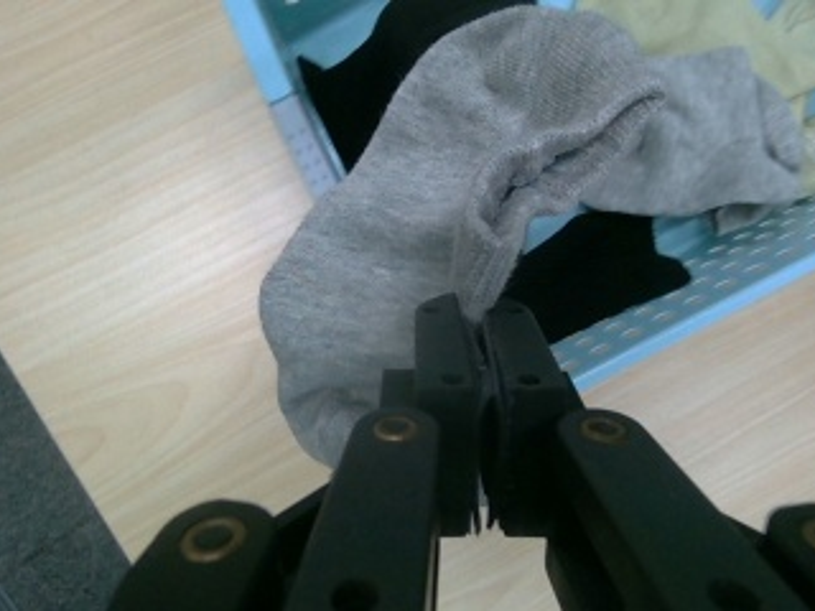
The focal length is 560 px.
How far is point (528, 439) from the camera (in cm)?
8.0
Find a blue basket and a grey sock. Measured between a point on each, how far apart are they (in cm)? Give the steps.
Blue basket: pixel (750, 260), depth ≈ 24.1 cm
Grey sock: pixel (714, 159), depth ≈ 25.8 cm
Gap in the image plane ≈ 5.0 cm
Depth gap = 25.8 - 24.1 = 1.7 cm
Straight-line distance = sqrt(gap in the image plane^2 + depth gap^2) = sqrt(5.0^2 + 1.7^2) = 5.3 cm
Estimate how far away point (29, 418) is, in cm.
89.1
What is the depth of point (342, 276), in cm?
13.2
